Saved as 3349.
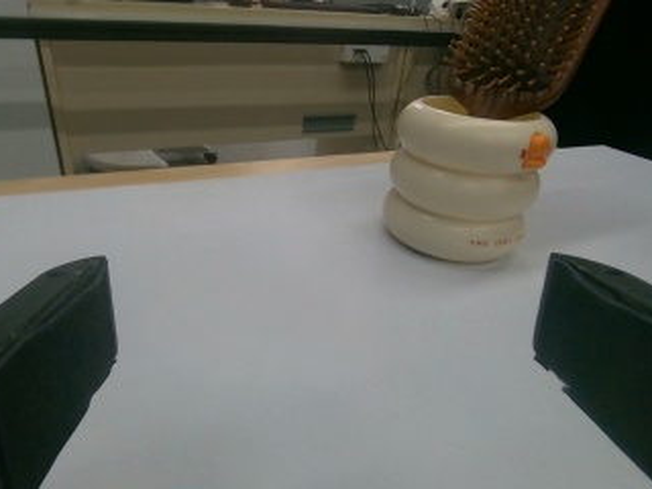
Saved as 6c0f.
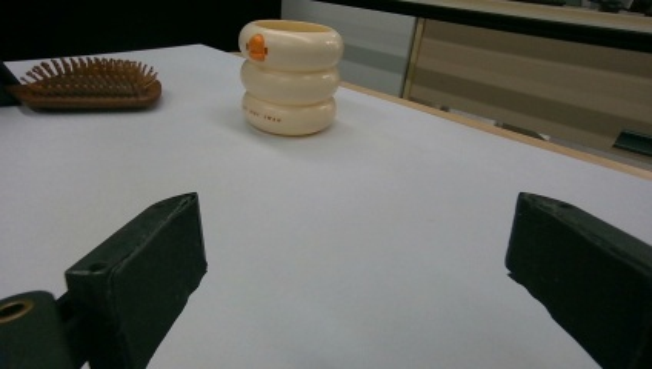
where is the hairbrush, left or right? left
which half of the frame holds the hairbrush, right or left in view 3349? right
